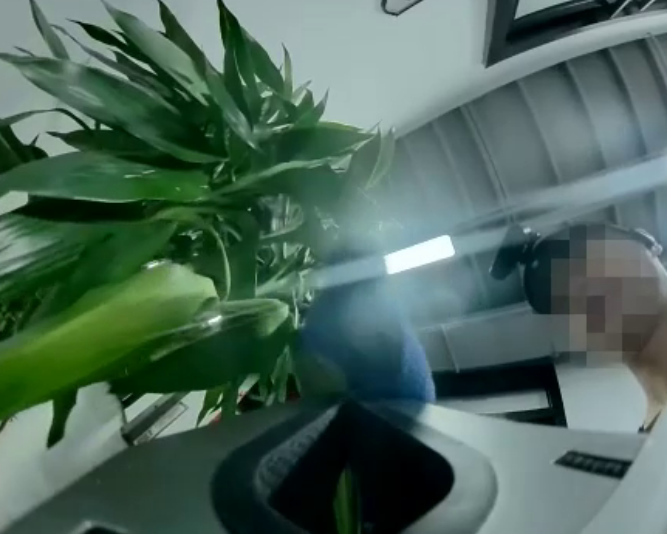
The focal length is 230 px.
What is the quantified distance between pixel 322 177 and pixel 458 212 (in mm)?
1986

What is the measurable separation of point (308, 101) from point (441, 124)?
6.312ft

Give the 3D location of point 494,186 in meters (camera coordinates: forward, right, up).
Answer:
(1.640, 1.326, 0.681)

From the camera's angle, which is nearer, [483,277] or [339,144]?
[339,144]

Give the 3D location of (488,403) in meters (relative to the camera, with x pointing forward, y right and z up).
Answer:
(1.973, 1.633, -1.461)

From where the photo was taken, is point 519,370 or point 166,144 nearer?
point 166,144

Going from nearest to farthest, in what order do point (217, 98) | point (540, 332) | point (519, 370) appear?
point (217, 98) < point (540, 332) < point (519, 370)

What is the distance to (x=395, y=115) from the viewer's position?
4.178 feet

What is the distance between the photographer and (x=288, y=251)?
398mm

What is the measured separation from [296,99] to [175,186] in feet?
1.060

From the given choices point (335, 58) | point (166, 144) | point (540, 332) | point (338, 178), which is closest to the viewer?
point (166, 144)

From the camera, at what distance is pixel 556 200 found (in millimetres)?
1394

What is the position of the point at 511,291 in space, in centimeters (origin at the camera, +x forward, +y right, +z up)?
(185.0, 167.1, -22.9)

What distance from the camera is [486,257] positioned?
188.0 centimetres

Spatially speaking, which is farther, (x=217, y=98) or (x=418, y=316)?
(x=418, y=316)

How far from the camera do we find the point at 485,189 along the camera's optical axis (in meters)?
1.690

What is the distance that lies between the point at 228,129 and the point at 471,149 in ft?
6.758

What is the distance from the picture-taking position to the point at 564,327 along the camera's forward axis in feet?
4.749

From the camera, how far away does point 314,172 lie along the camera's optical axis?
27.8 cm

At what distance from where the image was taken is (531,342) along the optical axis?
165.5cm

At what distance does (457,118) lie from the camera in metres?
1.586

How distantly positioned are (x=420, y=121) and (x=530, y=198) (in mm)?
1104

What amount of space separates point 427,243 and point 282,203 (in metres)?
1.736
